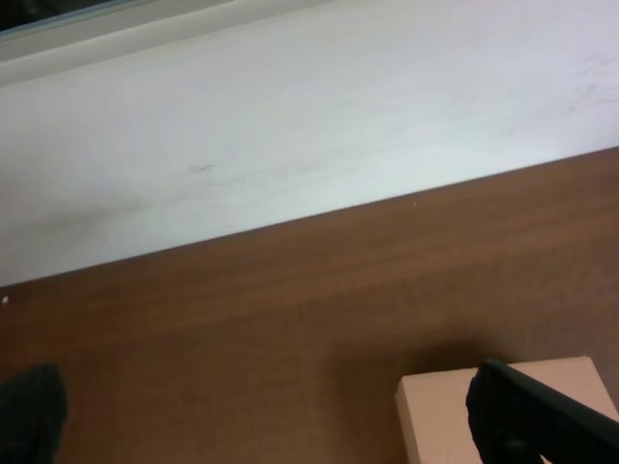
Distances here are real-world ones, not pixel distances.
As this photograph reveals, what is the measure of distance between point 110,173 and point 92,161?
0.097 feet

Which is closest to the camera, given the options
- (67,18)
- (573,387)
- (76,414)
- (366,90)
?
(67,18)

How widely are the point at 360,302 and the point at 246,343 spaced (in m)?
0.178

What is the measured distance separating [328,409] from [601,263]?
1.446ft

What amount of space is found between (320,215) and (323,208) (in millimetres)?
15

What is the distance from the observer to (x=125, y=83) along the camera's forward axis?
0.443 m

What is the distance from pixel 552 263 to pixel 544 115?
21.8cm

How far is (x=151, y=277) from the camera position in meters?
0.685

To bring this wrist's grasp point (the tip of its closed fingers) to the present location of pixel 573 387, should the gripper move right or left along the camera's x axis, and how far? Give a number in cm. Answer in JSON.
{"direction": "right", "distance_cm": 27.7}

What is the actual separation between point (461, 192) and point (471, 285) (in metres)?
0.170

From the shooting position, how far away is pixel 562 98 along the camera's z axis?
622 millimetres

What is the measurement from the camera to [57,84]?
0.424m

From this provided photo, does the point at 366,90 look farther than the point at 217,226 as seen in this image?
No

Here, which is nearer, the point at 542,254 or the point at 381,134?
the point at 381,134

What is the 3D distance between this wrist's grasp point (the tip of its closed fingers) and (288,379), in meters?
0.511

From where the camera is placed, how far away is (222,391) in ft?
1.885

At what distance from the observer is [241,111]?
51.1cm

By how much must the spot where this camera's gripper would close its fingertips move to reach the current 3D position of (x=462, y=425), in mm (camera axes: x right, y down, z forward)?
(165, 166, 347)

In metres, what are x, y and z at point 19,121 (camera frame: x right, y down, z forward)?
(-0.330, -0.126, 0.448)

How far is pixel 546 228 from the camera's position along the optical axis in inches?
26.21

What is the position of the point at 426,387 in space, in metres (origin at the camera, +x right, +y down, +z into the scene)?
(0.126, 0.169, 0.465)

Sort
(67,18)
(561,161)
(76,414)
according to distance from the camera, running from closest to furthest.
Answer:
(67,18) → (76,414) → (561,161)

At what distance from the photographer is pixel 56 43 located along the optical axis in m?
0.399

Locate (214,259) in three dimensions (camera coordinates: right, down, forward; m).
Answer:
(-0.160, 0.046, 0.692)

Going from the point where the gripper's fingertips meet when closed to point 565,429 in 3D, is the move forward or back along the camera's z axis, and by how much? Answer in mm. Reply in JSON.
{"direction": "back", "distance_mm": 26}

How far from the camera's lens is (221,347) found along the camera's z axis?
609 mm

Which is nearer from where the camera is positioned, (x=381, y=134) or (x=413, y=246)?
(x=381, y=134)
